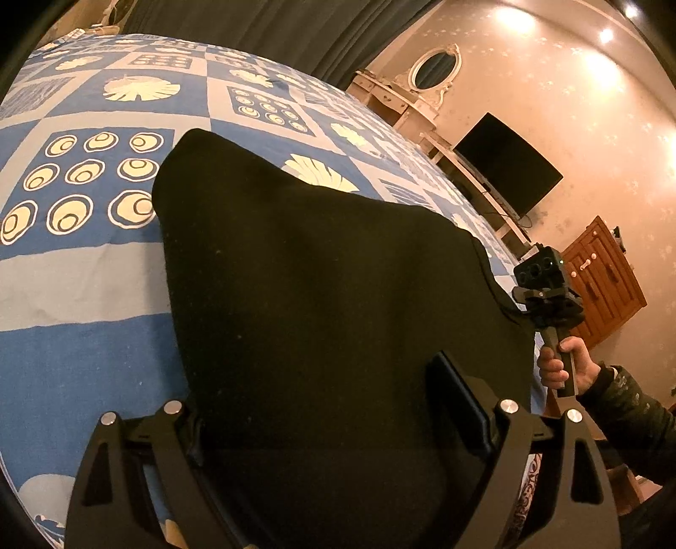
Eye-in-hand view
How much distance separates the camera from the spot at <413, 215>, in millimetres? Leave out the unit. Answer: 188
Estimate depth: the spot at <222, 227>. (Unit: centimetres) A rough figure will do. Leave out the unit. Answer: 9
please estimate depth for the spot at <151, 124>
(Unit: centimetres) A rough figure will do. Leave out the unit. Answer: 17
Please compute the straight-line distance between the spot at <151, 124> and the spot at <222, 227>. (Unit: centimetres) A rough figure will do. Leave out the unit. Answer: 21
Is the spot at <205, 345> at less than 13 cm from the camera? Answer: yes
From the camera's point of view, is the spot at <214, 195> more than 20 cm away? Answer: no
